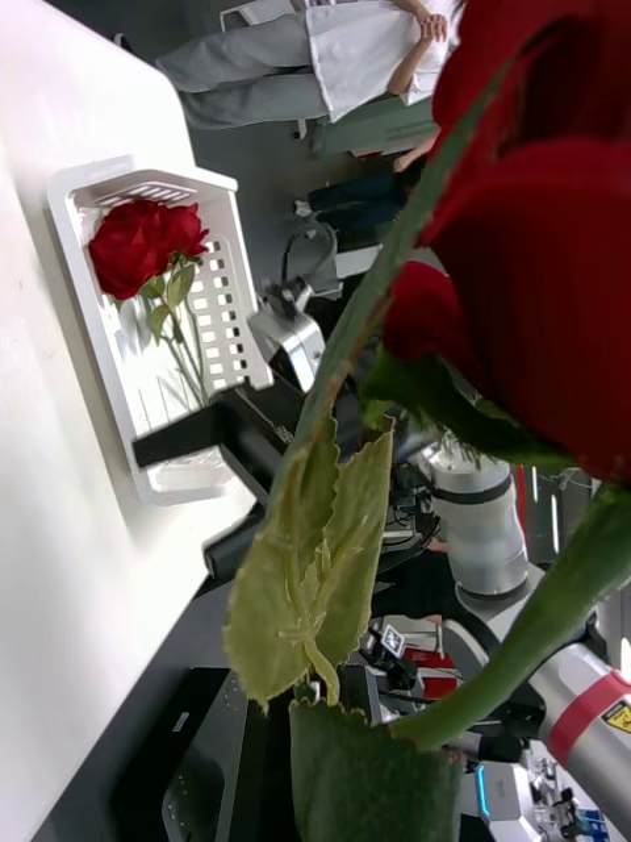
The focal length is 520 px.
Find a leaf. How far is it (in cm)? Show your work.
Pixel: (176, 291)
Edges: (167, 300), (194, 273)
Span in the image = sqrt((194 - 167)^2 + (300 - 273)^2) = 38 px
Physical span: about 4.8 cm
Distance = focal length * physical span / span in the image = 520 * 4.8 / 38 = 65.7 cm
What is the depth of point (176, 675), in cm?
196.4
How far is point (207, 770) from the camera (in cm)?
175.0
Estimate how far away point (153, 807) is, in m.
1.51
